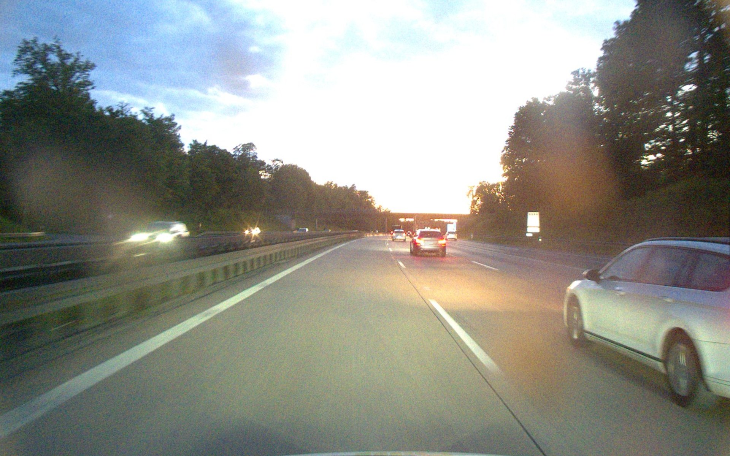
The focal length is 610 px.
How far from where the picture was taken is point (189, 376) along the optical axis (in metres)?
6.16

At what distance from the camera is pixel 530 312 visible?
11.3m

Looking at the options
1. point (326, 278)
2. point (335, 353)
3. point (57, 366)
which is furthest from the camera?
point (326, 278)

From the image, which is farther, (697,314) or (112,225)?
(112,225)

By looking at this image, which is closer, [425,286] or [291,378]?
[291,378]

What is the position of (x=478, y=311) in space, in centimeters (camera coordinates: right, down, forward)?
(199, 153, 1133)

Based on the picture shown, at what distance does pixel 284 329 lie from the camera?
29.6 ft

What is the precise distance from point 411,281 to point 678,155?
4688 cm

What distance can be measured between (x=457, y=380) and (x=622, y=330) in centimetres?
211

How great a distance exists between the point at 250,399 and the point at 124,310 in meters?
6.29

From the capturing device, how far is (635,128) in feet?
188

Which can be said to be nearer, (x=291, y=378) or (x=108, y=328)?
(x=291, y=378)

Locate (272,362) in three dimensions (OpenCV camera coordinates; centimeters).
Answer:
(-110, 147, 684)

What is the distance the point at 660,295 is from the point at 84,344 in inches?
265

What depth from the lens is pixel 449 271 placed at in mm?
21946

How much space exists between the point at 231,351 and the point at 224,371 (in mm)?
1110

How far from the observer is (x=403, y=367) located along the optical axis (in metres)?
6.68

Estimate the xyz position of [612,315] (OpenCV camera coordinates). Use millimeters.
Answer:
(2805, 1016, 7122)

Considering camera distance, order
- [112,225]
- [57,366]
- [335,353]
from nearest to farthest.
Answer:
[57,366] → [335,353] → [112,225]

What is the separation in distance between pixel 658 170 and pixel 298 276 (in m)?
51.6

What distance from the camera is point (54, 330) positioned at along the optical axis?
30.4 ft

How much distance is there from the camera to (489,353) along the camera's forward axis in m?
7.45

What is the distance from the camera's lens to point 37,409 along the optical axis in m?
4.99
